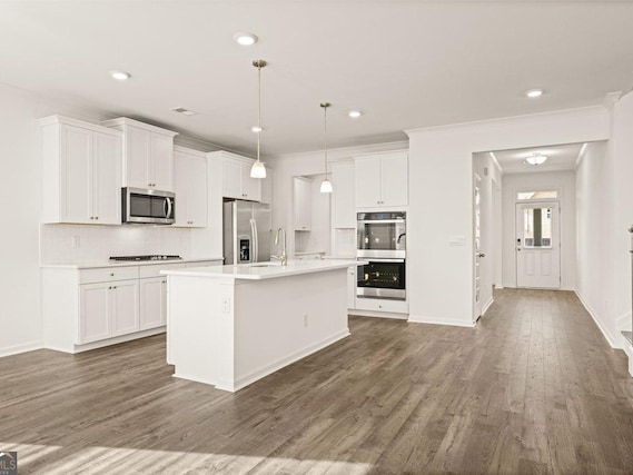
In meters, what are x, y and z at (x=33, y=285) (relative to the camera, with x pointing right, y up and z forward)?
(-3.01, -0.51, 4.55)

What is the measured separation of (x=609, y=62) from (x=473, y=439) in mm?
3403

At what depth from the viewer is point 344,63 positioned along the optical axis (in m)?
3.86

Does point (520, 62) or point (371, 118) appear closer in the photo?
point (520, 62)

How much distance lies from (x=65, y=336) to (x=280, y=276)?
2587mm

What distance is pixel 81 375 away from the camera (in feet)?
12.1

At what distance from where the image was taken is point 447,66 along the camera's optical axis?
3.92 metres

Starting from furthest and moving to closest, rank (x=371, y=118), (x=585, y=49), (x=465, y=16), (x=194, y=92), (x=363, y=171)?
(x=363, y=171)
(x=371, y=118)
(x=194, y=92)
(x=585, y=49)
(x=465, y=16)

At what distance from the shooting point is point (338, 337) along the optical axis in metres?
5.07

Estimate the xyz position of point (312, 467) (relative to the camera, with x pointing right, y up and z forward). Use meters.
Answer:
(-0.02, -1.18, 2.22)

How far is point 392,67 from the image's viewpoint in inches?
155

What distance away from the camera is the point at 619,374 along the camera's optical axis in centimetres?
385

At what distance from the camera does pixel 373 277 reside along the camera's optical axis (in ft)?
21.9

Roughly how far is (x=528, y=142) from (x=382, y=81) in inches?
94.0

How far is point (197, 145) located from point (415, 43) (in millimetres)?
4237

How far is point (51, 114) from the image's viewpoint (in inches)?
186

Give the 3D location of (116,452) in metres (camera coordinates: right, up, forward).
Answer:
(-1.09, -1.17, 2.35)

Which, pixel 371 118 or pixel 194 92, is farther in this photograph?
pixel 371 118

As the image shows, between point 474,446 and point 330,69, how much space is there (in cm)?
318

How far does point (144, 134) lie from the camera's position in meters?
5.37

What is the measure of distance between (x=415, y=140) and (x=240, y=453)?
4.99m

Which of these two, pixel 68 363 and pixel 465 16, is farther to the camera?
pixel 68 363

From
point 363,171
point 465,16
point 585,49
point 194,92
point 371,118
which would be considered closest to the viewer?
point 465,16
